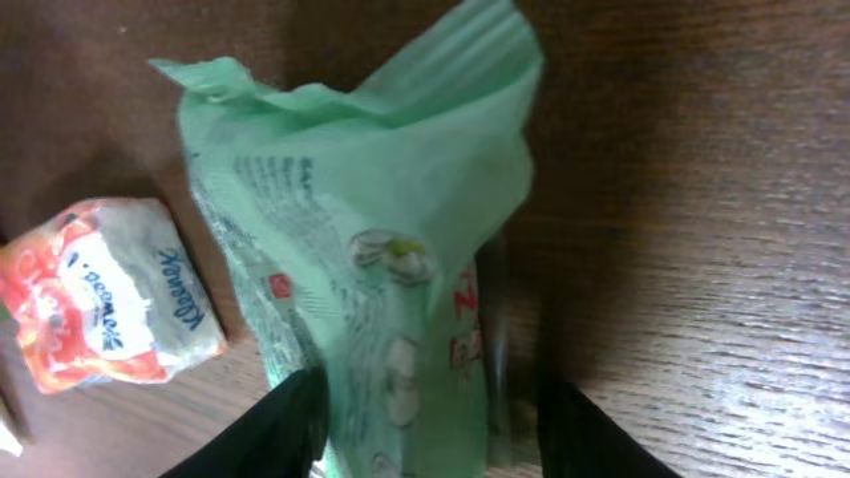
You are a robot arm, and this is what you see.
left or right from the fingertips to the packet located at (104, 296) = Left.
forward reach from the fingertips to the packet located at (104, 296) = 1.2 in.
